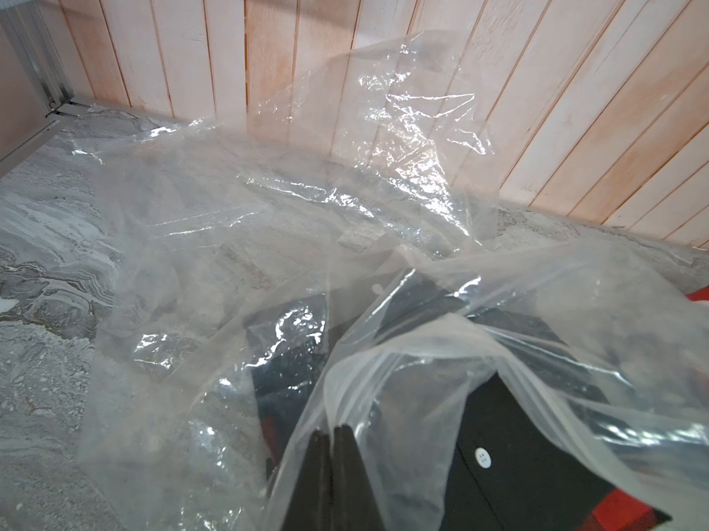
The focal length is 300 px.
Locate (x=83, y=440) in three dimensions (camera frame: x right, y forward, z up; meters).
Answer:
(-0.190, 0.195, -0.115)

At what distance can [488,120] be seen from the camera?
0.438 metres

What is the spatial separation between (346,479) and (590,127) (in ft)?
1.760

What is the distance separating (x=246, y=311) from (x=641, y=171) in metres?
0.582

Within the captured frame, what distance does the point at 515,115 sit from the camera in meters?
0.432

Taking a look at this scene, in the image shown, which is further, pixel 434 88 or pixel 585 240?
pixel 585 240

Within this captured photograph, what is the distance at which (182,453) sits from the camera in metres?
0.205

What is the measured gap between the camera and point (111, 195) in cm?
32.5

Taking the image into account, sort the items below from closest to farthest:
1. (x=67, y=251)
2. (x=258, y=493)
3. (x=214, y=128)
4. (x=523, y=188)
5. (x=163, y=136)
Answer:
1. (x=258, y=493)
2. (x=67, y=251)
3. (x=163, y=136)
4. (x=214, y=128)
5. (x=523, y=188)

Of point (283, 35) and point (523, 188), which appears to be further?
point (523, 188)

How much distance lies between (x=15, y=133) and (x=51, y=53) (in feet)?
0.394

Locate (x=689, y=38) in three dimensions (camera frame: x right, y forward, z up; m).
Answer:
(0.373, 0.368, 0.238)

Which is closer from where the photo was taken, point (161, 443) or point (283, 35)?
point (161, 443)

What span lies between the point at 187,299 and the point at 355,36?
353mm

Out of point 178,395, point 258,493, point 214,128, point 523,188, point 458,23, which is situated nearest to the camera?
point 258,493

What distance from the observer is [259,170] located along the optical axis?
0.406 metres

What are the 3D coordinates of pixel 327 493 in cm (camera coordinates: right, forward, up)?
(-0.7, 7.2, -5.2)

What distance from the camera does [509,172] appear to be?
488mm

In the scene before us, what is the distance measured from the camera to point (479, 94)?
1.364ft

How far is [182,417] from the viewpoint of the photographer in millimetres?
217

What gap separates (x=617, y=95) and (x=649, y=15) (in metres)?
0.077

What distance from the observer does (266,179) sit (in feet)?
1.304

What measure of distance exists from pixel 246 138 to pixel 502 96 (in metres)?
0.362
